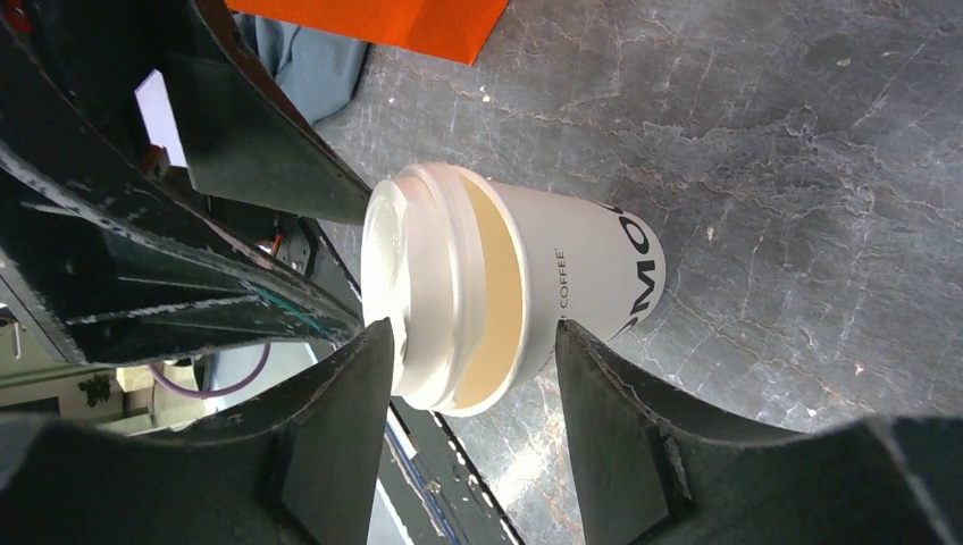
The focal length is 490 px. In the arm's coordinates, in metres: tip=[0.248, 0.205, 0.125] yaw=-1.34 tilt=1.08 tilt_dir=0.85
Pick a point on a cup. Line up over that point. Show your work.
Cup: pixel (496, 258)
Where the gripper would land: (473, 329)
Gap right in the image ≈ 0.005 m
Gap up in the image ≈ 0.022 m
Image right, in the arm's axes = (cos(yaw), sin(yaw)) = (cos(-1.34), sin(-1.34)) = (0.229, -0.973)
Image up, in the arm's axes = (-sin(yaw), cos(yaw)) = (0.973, 0.229)
Move = gap right * image right + gap up * image up = 0.005 * (0.229, -0.973) + 0.022 * (0.973, 0.229) = (0.023, 0.000) m
Goal = tip + move = (0.248, 0.205) + (0.023, 0.000) = (0.271, 0.205) m
Length of the move = sqrt(0.023^2 + 0.000^2) = 0.023 m
Lined up already (within 0.02 m)? 0.023 >= 0.02, so no
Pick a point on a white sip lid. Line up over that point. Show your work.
White sip lid: pixel (423, 261)
Where the gripper would land: (473, 329)
Gap right in the image ≈ -0.007 m
Gap up in the image ≈ 0.021 m
Image right, in the arm's axes = (cos(yaw), sin(yaw)) = (cos(-1.34), sin(-1.34)) = (0.229, -0.973)
Image up, in the arm's axes = (-sin(yaw), cos(yaw)) = (0.973, 0.229)
Move = gap right * image right + gap up * image up = -0.007 * (0.229, -0.973) + 0.021 * (0.973, 0.229) = (0.019, 0.012) m
Goal = tip + move = (0.248, 0.205) + (0.019, 0.012) = (0.267, 0.217) m
Length of the move = sqrt(0.019^2 + 0.012^2) = 0.022 m
Lined up already (within 0.02 m)? 0.022 >= 0.02, so no
